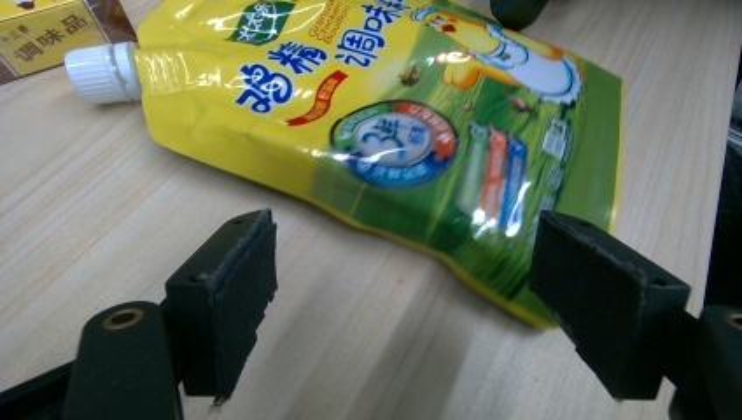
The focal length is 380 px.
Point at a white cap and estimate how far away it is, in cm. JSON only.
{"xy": [102, 67], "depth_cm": 13.5}
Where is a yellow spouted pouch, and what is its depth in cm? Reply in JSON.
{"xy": [385, 107], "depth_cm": 13.3}
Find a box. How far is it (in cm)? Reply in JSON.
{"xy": [48, 27], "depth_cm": 14.3}
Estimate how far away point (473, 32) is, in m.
0.155
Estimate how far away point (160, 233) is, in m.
0.127
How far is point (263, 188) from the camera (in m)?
0.140
